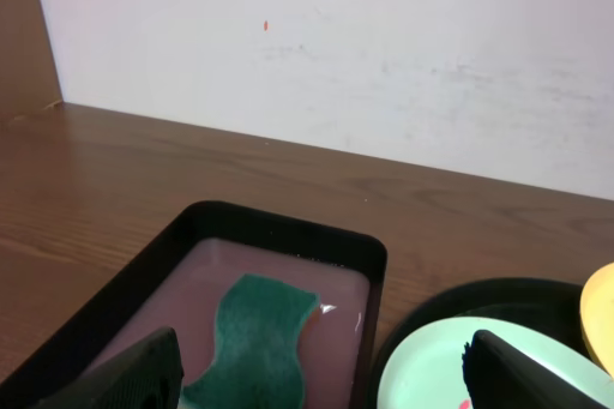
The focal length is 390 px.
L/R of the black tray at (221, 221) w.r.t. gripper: left
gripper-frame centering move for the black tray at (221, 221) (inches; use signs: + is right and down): [-4, 4]
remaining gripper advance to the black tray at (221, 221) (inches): 10
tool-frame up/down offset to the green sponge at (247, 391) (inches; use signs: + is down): 5
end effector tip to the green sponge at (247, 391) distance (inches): 6
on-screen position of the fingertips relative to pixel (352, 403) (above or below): above
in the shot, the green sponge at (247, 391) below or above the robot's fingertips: below
